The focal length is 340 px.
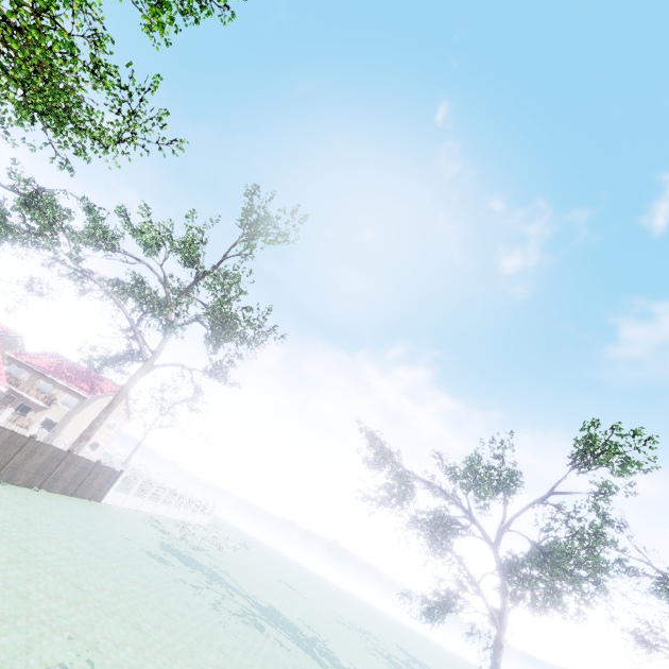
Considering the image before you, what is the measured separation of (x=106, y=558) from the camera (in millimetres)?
15538

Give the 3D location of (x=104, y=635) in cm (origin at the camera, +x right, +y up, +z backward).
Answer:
(-661, -863, -969)

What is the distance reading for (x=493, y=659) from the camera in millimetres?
14309

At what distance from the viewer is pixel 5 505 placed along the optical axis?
49.2ft

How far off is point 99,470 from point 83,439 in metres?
11.9

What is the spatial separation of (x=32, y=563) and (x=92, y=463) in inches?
542

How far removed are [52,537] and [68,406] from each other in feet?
105

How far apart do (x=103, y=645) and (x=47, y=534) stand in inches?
311

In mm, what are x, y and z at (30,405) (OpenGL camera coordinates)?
(-35862, -8253, -39718)

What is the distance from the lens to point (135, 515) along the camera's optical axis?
93.5 ft

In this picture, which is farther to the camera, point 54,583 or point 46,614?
point 54,583

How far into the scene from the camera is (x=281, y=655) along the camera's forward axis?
15.7m

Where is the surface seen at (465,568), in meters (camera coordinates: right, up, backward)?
(6.03, -10.78, -15.70)

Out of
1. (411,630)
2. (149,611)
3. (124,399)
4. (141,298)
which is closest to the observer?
(149,611)

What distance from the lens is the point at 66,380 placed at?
1623 inches

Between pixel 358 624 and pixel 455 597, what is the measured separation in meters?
29.8

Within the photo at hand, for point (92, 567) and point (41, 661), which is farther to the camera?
point (92, 567)

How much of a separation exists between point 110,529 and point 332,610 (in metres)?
29.8

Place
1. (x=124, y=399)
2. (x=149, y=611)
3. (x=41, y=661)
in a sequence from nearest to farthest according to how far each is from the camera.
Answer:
1. (x=41, y=661)
2. (x=149, y=611)
3. (x=124, y=399)

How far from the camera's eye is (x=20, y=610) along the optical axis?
877cm

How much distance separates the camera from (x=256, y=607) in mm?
21061

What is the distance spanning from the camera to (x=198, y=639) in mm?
12608
